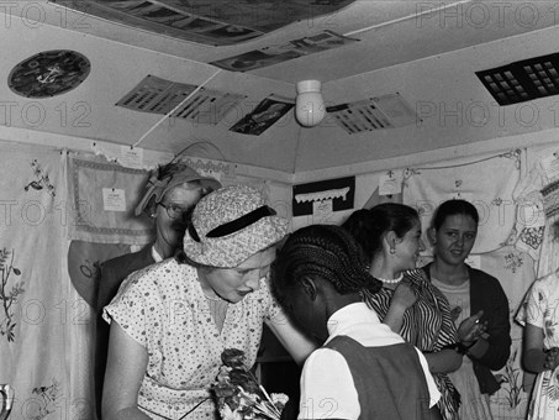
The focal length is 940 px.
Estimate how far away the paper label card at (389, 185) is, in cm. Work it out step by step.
Endpoints: (390, 171), (390, 196)
True size ≈ 12.6 cm
Size in the image = 196 − 171 = 25 px
Depth = focal length × true size / size in the image = 940 × 12.6 / 25 = 473.8 cm
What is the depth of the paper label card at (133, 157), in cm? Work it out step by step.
Endpoints: (119, 157), (143, 157)
True size ≈ 11.1 cm
Size in the image = 143 − 119 = 24 px
Depth = focal length × true size / size in the image = 940 × 11.1 / 24 = 434.8 cm
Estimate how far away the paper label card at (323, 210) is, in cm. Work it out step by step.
Endpoints: (323, 200), (323, 223)
True size ≈ 12.2 cm
Size in the image = 223 − 200 = 23 px
Depth = focal length × true size / size in the image = 940 × 12.2 / 23 = 498.6 cm
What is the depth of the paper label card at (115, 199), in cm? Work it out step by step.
Endpoints: (114, 187), (114, 211)
True size ≈ 11.0 cm
Size in the image = 211 − 187 = 24 px
Depth = focal length × true size / size in the image = 940 × 11.0 / 24 = 430.8 cm
